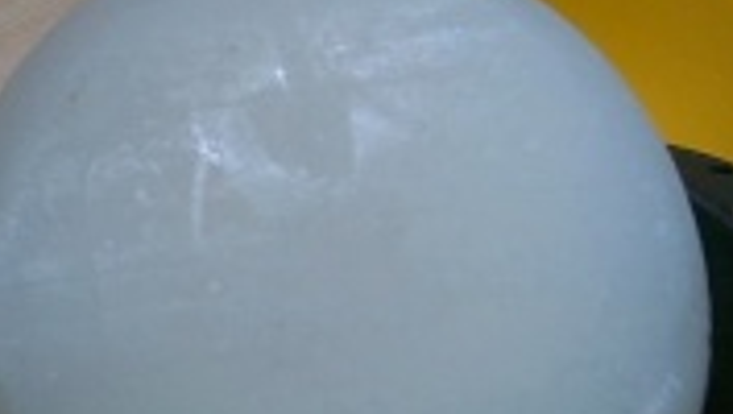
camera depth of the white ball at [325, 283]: 6.5 cm.
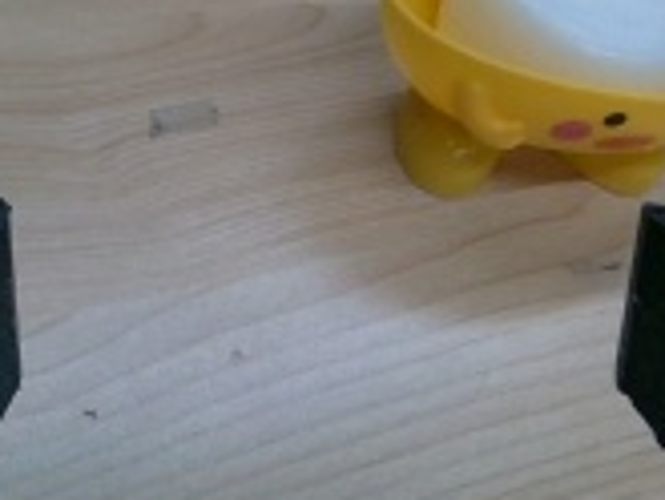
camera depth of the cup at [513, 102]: 22.0 cm.
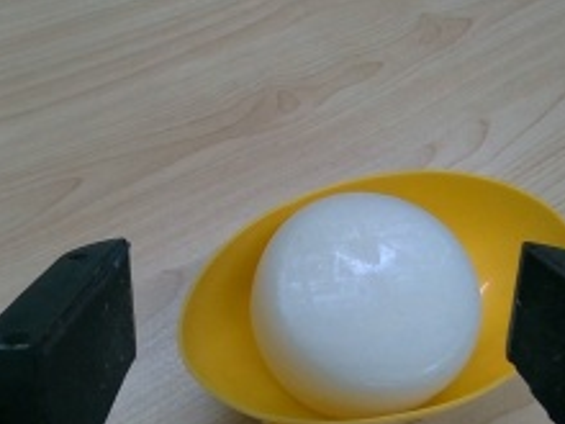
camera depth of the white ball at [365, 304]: 14.9 cm.
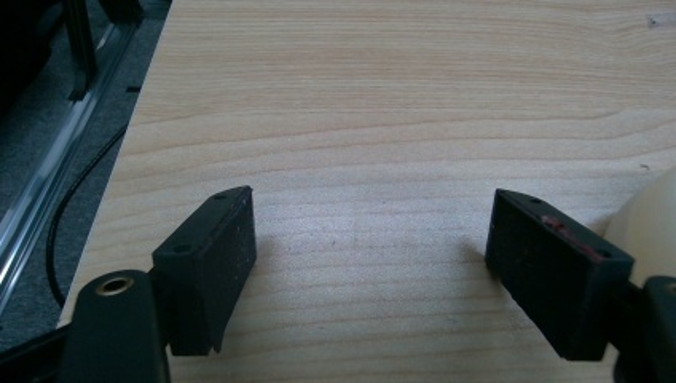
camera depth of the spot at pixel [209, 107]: 13.2 cm.
